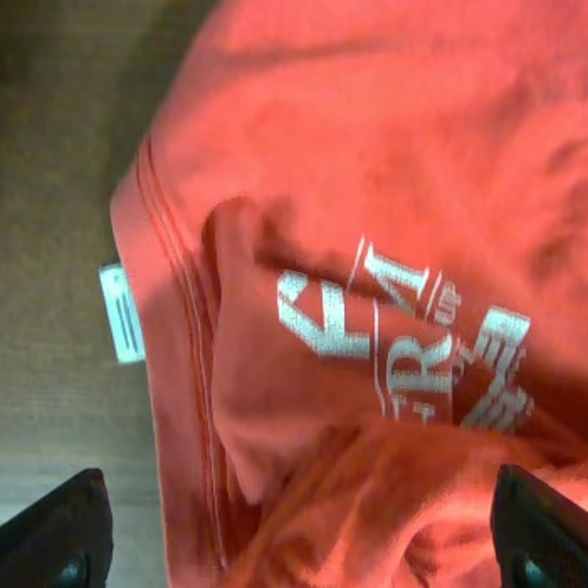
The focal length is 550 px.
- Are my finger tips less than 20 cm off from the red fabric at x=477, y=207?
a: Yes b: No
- a
